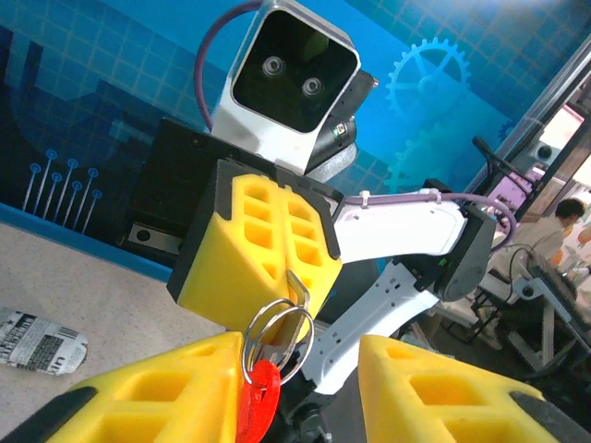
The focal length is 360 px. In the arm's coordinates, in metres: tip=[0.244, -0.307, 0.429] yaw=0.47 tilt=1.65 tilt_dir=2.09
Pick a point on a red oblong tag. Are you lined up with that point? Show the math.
Red oblong tag: pixel (259, 399)
Where the gripper would land if it went straight down: (286, 372)
Error right in the image ≈ -0.004 m
Error up in the image ≈ -0.005 m
Image right, in the arm's axes = (cos(yaw), sin(yaw)) = (cos(0.47), sin(0.47)) = (0.892, 0.453)
Image up, in the arm's axes = (-sin(yaw), cos(yaw)) = (-0.453, 0.892)
Move = error right × image right + error up × image up = -0.004 × (0.892, 0.453) + (-0.005) × (-0.453, 0.892) = (-0.001, -0.006) m
New position = tip + move = (0.244, -0.307) + (-0.001, -0.006) = (0.243, -0.313) m
Distance to move = √((-0.001)² + (-0.006)²) = 0.006 m
Lined up (within 0.02 m)? 0.006 < 0.02, so yes
